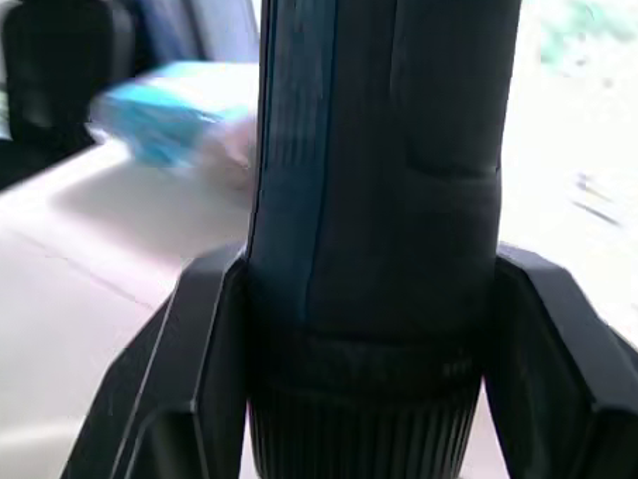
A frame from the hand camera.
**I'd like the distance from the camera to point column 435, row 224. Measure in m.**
About 0.072 m.

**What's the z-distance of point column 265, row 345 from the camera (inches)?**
About 3.2 in.

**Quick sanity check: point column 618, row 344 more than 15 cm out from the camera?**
No.

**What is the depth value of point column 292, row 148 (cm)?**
About 7.3 cm.

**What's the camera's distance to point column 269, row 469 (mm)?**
About 90 mm.

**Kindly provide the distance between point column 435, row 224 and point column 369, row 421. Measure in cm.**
About 2.9 cm.

